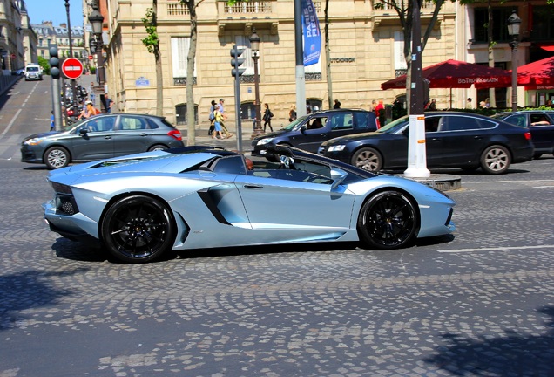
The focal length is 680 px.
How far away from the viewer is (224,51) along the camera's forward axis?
39719mm

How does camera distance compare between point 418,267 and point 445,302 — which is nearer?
point 445,302

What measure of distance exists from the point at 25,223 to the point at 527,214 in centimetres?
720

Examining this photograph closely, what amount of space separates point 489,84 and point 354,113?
6996 mm

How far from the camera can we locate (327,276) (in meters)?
6.42

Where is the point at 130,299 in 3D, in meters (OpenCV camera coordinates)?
(-1.23, 0.93, 5.68)

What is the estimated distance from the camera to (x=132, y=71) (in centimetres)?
3862

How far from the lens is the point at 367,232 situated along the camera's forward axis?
7438mm

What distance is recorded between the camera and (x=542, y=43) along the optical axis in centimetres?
4188

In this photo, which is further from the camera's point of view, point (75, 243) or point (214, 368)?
point (75, 243)

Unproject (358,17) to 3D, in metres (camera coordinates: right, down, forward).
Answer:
(4.86, -10.22, 40.31)

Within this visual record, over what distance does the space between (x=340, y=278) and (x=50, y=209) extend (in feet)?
10.5

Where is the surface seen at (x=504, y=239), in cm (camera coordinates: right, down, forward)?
(271, 61, 804)

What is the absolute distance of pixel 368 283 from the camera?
616cm

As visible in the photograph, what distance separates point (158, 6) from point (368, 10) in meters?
12.4

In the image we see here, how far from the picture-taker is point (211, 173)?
23.5 ft

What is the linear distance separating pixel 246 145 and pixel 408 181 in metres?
20.5

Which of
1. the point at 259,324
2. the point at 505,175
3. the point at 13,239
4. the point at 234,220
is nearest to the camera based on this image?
the point at 259,324

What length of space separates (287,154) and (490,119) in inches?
383

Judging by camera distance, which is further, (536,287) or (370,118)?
(370,118)

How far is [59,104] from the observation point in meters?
22.6

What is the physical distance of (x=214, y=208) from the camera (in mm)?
7047

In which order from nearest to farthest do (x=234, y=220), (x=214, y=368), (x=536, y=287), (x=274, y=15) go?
(x=214, y=368)
(x=536, y=287)
(x=234, y=220)
(x=274, y=15)
